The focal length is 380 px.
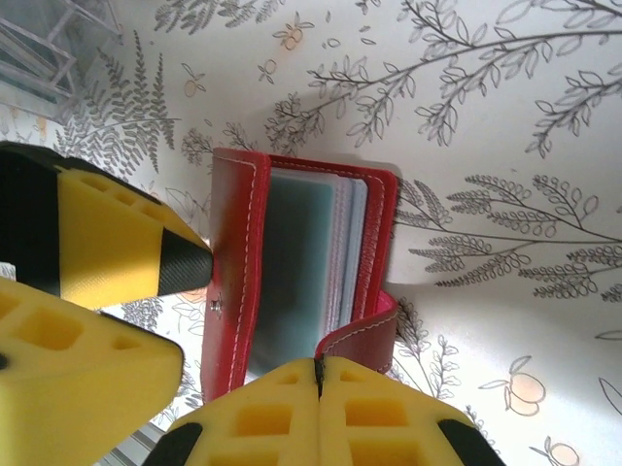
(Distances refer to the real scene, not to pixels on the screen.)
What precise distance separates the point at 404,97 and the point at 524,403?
10.3 cm

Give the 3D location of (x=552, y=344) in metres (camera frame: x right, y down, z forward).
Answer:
(0.068, 0.032, 0.108)

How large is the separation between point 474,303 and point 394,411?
2.41 inches

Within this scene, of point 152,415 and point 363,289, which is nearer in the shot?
point 152,415

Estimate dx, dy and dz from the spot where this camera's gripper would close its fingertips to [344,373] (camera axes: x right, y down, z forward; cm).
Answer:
(0.5, -0.5, -1.2)

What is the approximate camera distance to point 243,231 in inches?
4.29

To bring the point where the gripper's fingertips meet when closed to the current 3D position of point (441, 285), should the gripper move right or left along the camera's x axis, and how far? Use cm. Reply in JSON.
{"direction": "right", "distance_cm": 4.1}

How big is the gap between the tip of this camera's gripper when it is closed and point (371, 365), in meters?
0.03

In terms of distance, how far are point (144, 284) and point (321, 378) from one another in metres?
0.09

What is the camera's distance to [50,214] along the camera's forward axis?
131mm

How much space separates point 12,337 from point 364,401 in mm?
66

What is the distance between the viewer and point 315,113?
0.14 metres

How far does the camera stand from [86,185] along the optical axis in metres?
0.13

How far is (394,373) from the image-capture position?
13.8 cm

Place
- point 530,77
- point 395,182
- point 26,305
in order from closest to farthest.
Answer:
point 26,305 → point 530,77 → point 395,182

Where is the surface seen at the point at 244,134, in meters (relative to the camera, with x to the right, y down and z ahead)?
(-0.031, -0.043, 0.168)

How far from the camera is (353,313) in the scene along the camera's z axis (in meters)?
0.13

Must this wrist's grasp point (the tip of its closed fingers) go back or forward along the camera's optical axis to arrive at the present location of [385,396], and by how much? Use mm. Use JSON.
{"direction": "back", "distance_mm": 22}

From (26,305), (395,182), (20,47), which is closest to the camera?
(26,305)

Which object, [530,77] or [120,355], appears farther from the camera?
[530,77]

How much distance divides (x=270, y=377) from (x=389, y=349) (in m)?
0.06

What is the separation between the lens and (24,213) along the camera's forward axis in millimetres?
130

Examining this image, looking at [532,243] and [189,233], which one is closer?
[532,243]

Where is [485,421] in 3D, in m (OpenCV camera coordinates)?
(0.055, 0.061, 0.121)

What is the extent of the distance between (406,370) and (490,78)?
9.9 cm

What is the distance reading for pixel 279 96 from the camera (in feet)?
0.51

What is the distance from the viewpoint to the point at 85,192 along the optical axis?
0.13 metres
